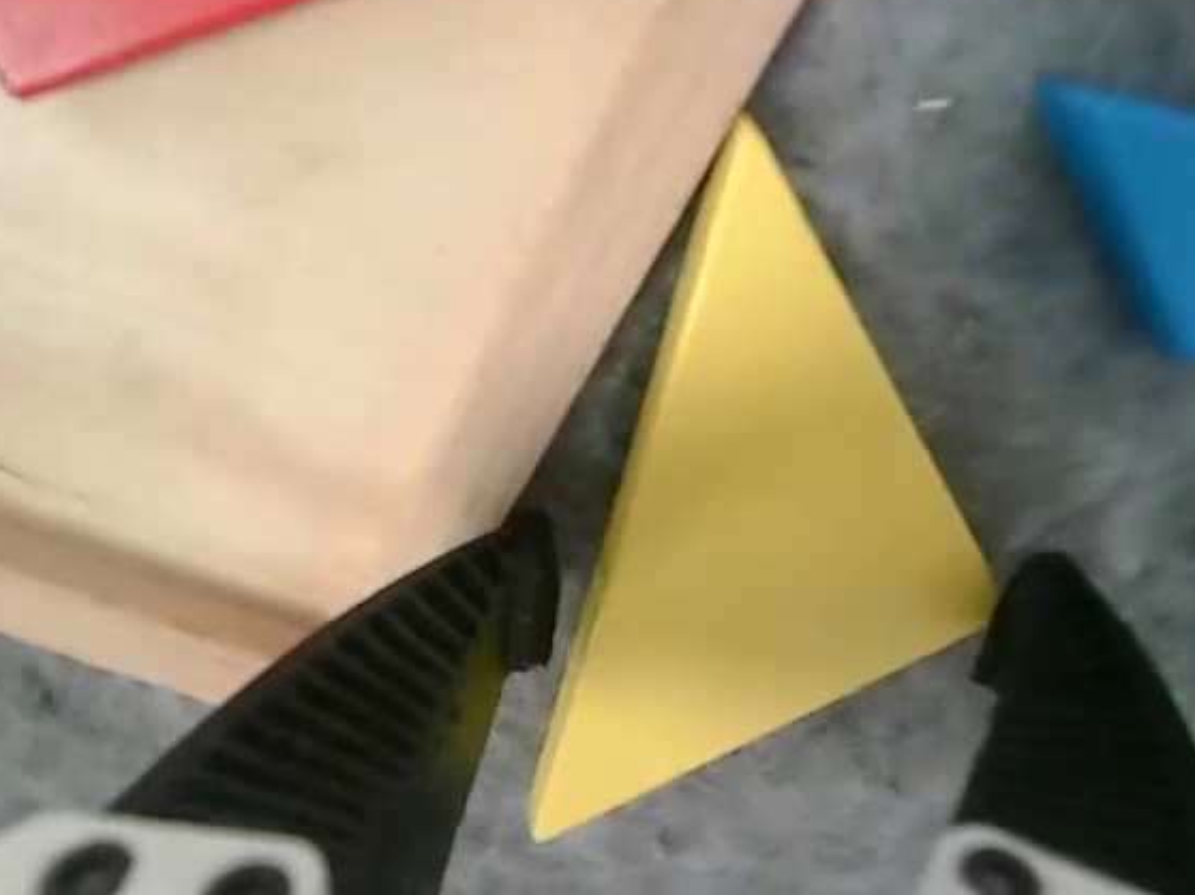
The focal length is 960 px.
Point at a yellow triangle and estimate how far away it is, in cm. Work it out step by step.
Location: (776, 489)
Edges: (623, 473), (991, 579)
Size in the image = sqrt((991 - 623)^2 + (579 - 473)^2) = 383 px
True size: about 4.7 cm
Distance from the camera = focal length * true size / size in the image = 960 * 4.7 / 383 = 11.8 cm
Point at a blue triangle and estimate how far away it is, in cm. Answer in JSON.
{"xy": [1170, 210], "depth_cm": 9.7}
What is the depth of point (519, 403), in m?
0.112
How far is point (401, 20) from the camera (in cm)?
9.7
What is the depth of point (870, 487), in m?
0.111
